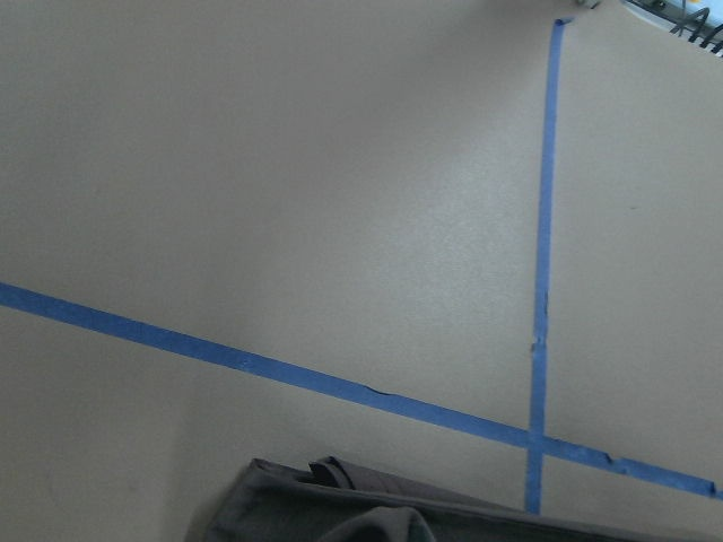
Prompt: What is the depth value of the spot at <516, 378>? Answer in metres. Number only.
Response: 0.307

Prompt: Distance, the spot at <612, 394> to the spot at <2, 199>? Answer in metres. Number only.
Response: 0.357

Prompt: The spot at <612, 394>: less than 0.7 m from camera? Reply YES or NO.
Response: YES

Prompt: Camera-to-spot at <2, 199> range? Answer in metres. Number only.
Response: 0.261

